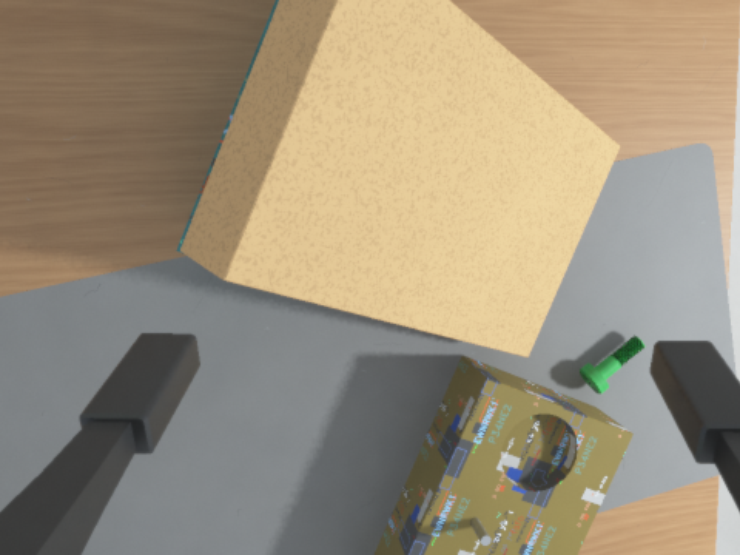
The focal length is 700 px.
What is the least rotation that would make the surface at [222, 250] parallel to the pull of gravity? around 33 deg
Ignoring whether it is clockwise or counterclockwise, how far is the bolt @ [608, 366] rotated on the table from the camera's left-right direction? around 37 deg
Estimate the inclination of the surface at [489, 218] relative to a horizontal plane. around 33 deg
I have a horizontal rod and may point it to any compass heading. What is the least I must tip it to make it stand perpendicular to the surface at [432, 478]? around 1 deg
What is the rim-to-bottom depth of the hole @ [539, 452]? around 12 millimeters
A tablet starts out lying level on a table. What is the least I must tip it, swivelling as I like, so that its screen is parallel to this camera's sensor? around 13 deg
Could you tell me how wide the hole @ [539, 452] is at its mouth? around 45 millimeters
